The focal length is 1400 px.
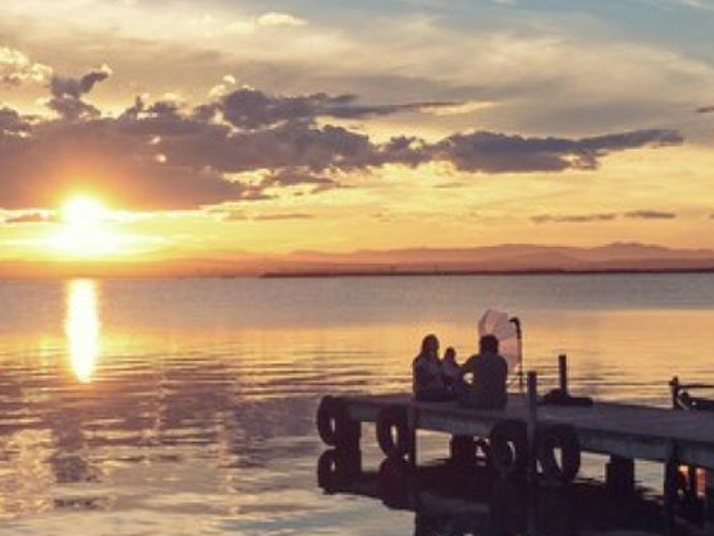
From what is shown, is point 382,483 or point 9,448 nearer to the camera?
point 382,483

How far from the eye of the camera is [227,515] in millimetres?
24575

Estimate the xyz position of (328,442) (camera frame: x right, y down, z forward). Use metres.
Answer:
(-0.68, 4.13, 33.17)

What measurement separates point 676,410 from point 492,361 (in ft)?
13.1

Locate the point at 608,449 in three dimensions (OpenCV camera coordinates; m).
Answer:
(4.56, 3.30, 25.27)

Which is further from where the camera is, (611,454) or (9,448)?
(9,448)

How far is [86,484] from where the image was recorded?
28440 mm

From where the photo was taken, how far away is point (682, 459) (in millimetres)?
23565

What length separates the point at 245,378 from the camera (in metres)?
55.5

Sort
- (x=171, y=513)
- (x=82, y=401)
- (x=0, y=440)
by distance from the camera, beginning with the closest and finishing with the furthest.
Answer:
(x=171, y=513) → (x=0, y=440) → (x=82, y=401)

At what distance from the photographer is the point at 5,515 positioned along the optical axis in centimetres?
2501

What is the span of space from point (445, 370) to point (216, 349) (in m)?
47.2

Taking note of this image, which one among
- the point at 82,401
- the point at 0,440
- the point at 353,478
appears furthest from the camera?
the point at 82,401

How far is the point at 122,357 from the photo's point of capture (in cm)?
7169

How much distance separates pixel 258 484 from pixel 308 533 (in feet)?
18.4

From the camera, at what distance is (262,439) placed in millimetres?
36040

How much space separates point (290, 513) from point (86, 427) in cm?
1573

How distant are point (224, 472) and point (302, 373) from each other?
2775cm

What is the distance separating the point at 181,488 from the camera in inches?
1096

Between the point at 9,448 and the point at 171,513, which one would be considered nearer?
the point at 171,513

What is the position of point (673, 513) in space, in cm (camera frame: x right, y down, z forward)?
(552, 429, 2426)

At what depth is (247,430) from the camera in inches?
1495

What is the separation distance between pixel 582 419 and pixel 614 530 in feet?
13.3
